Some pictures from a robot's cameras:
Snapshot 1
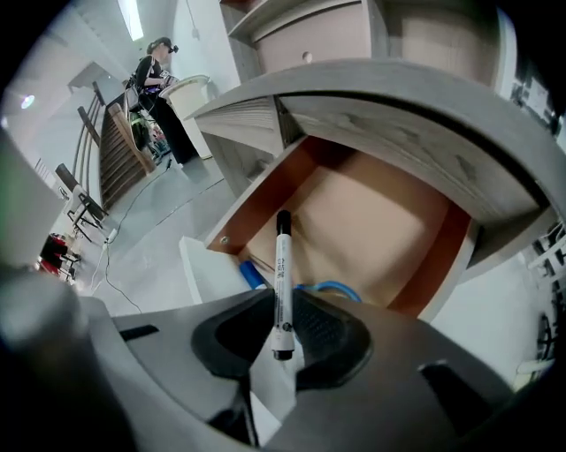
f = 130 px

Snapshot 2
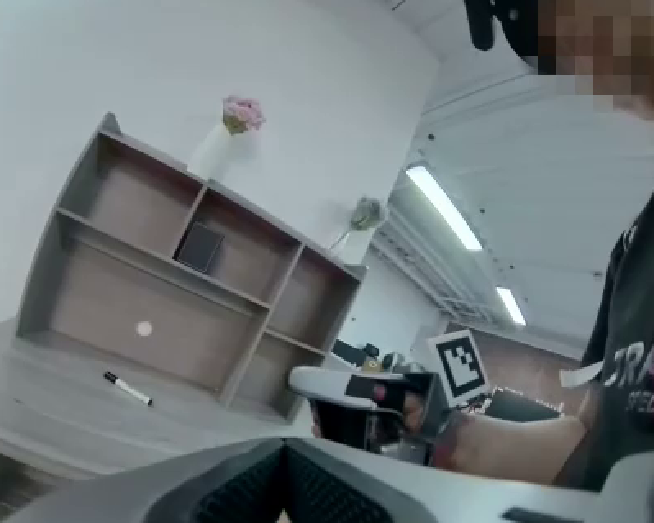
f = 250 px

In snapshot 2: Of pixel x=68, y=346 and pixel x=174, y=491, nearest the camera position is pixel x=174, y=491.
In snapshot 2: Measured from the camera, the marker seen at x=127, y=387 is 377 mm away.
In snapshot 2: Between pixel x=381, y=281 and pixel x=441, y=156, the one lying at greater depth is pixel x=381, y=281.
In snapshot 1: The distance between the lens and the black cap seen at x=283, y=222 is 136 mm.
